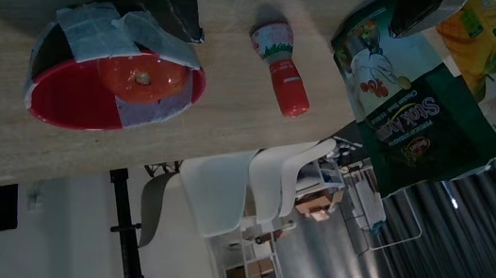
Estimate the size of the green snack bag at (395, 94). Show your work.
True span ≈ 18.4 cm
Edges: (348, 18), (448, 179)
Span in pixels = √((448 - 348)² + (179 - 18)²) = 190 px
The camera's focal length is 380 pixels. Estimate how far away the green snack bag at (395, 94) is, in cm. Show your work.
Depth = focal length × true span / span in pixels = 380 × 18.4 / 190 = 36.8 cm
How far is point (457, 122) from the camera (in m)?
0.326
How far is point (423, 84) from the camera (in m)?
0.342
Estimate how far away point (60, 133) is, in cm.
46.5
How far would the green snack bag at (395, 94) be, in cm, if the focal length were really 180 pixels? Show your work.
Depth = focal length × true span / span in pixels = 180 × 18.4 / 190 = 17.4 cm
